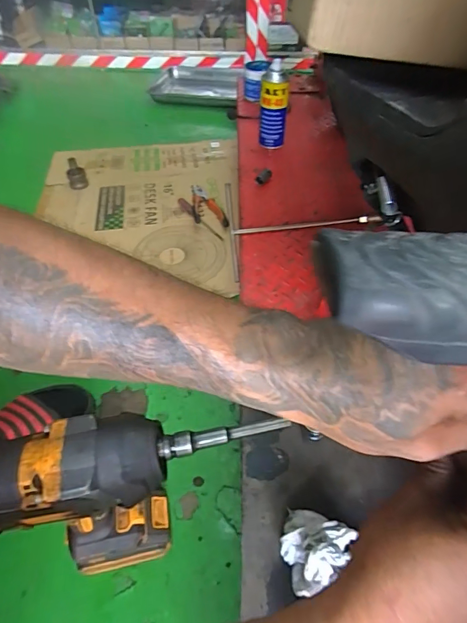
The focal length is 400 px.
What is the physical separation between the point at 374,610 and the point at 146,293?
208mm

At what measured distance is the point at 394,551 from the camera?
0.236 m

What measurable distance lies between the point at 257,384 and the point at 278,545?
0.280 metres

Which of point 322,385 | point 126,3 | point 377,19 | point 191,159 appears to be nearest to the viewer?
point 322,385

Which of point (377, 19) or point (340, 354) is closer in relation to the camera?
point (340, 354)

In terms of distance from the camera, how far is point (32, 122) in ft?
4.901

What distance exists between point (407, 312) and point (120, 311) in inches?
6.65

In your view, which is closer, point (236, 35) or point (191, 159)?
point (191, 159)

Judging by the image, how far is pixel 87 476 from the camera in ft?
1.124

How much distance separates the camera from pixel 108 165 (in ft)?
3.839

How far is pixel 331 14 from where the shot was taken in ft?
1.042

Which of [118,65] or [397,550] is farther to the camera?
[118,65]

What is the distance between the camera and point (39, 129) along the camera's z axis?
149.2cm

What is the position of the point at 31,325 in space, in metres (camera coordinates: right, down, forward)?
(-0.107, 0.006, 0.214)

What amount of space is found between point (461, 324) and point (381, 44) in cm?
36.8

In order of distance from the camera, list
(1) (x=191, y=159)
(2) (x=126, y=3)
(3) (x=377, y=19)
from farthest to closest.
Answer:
(2) (x=126, y=3) → (1) (x=191, y=159) → (3) (x=377, y=19)

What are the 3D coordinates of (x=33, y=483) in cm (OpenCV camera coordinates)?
(-16.2, 13.8, 34.1)

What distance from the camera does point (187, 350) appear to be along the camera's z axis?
0.213 m

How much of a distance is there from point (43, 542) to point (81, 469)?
0.964ft

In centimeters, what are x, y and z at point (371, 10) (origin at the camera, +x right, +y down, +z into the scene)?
(12.1, -26.3, 31.8)

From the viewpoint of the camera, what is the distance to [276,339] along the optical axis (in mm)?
217

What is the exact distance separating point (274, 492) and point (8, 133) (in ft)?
5.432

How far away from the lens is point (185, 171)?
1.134 m
